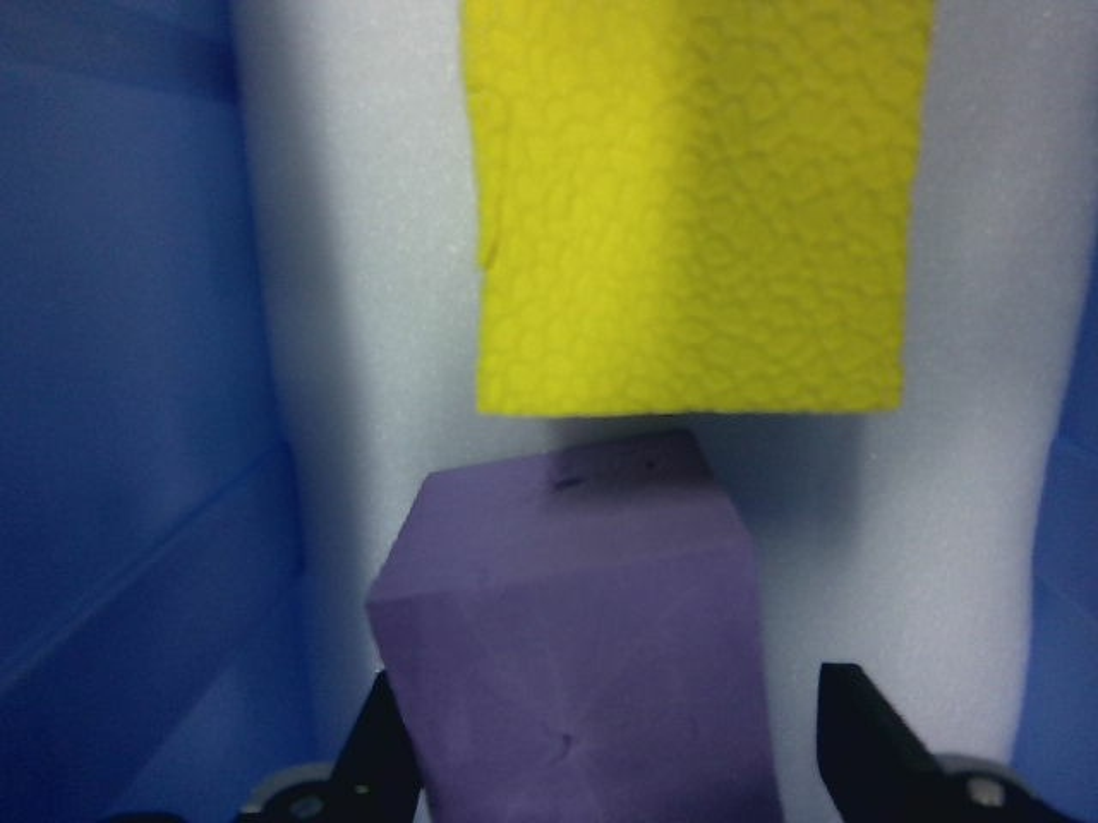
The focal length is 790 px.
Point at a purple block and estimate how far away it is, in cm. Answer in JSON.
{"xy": [567, 599], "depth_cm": 12.6}
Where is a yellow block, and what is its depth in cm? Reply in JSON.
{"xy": [695, 163], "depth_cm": 10.6}
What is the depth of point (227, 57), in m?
0.159
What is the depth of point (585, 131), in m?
0.106
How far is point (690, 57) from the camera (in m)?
0.103
